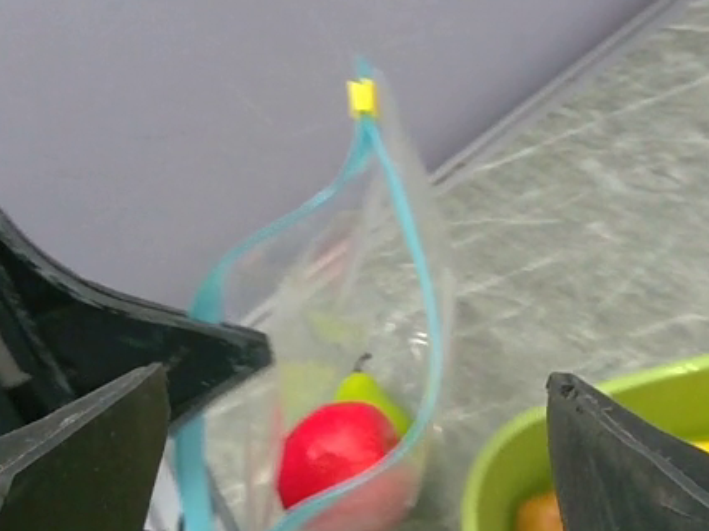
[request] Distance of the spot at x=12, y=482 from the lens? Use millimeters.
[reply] 90 mm
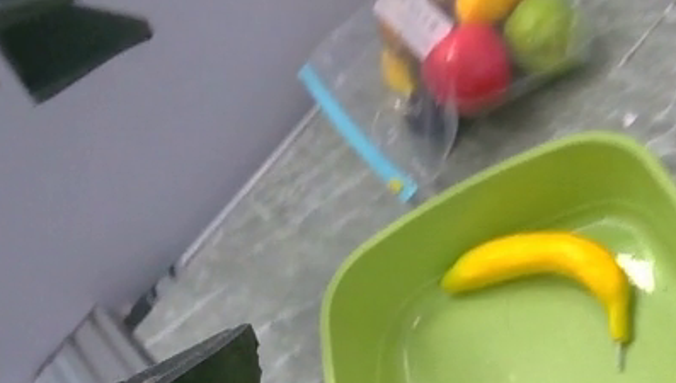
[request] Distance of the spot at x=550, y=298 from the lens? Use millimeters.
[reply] 550 mm
